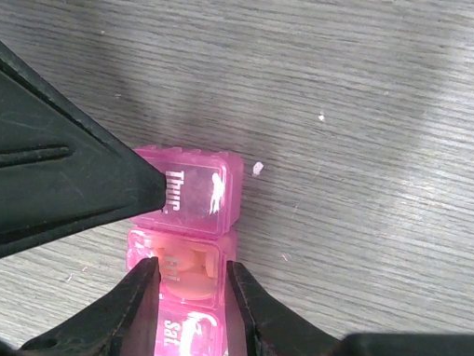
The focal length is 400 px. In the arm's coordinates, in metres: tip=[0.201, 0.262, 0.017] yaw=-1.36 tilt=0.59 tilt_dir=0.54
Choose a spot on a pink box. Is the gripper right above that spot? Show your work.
Pink box: at (199, 213)
Spot straight below the gripper: (189, 270)
Error right in the picture ~ 0.005 m
Error up in the picture ~ 0.024 m
Picture right, in the arm's axes = (cos(yaw), sin(yaw)) = (cos(-1.36), sin(-1.36)) = (0.209, -0.978)
Picture up, in the arm's axes = (-sin(yaw), cos(yaw)) = (0.978, 0.209)
Move = error right * picture right + error up * picture up = 0.005 * (0.209, -0.978) + 0.024 * (0.978, 0.209) = (0.025, 0.000) m
New position = tip + move = (0.201, 0.262) + (0.025, 0.000) = (0.226, 0.262) m
Length of the move = sqrt(0.025**2 + 0.000**2) = 0.025 m
Lined up (within 0.02 m)? 0.025 >= 0.02, so no
